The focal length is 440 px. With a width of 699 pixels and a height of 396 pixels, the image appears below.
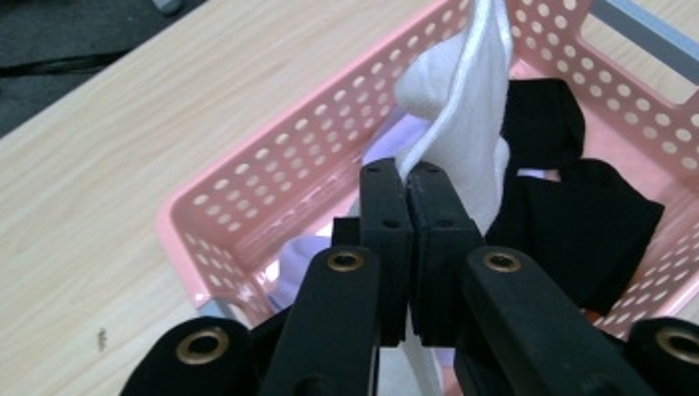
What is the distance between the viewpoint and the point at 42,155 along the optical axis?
1.256 feet

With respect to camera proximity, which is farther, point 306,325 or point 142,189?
point 142,189

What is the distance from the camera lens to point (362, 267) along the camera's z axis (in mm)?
74

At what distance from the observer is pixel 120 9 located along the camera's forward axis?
52.31 inches

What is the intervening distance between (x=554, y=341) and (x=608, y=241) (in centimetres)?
23.4

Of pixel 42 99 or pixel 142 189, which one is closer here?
pixel 142 189

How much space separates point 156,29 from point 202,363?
142.4cm

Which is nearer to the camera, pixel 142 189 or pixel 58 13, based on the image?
pixel 142 189

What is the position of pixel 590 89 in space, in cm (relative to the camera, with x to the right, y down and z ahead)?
(17.1, -7.7, 29.8)

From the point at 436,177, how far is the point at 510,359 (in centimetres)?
5.7

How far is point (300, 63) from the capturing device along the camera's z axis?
375 mm

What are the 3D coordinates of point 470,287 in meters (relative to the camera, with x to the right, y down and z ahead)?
(0.021, 0.015, 0.074)

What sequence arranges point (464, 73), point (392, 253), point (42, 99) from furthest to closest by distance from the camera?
1. point (42, 99)
2. point (464, 73)
3. point (392, 253)

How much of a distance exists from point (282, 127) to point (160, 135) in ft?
0.533

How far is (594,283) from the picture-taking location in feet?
0.791

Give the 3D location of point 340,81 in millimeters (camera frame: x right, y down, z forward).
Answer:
(-5, -71, 263)

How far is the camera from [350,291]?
0.068 m

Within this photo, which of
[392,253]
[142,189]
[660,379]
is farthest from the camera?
[142,189]

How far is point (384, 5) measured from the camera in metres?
0.384

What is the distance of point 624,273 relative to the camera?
24.5cm

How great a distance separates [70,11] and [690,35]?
62.49 inches

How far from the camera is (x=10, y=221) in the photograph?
1.193 ft

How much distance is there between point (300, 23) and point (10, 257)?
304mm
